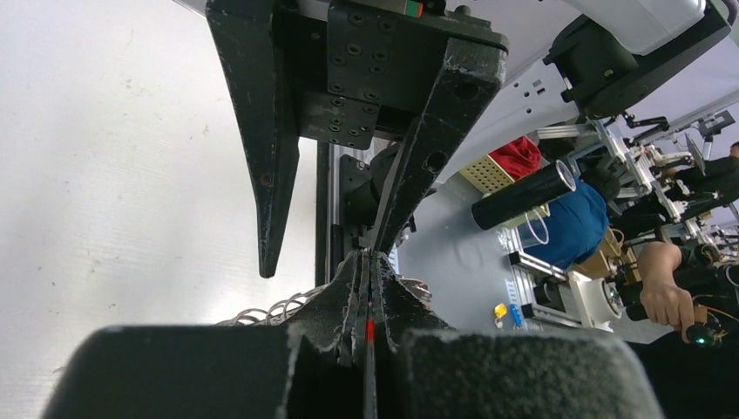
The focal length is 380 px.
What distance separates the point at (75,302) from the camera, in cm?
I'd estimate 32.2 cm.
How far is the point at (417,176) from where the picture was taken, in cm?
Maybe 15.7 cm.
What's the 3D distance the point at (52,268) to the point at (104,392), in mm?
About 389 mm.
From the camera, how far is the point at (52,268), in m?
0.322 m from the camera.
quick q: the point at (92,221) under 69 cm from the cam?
Yes
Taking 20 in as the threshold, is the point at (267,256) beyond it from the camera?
No
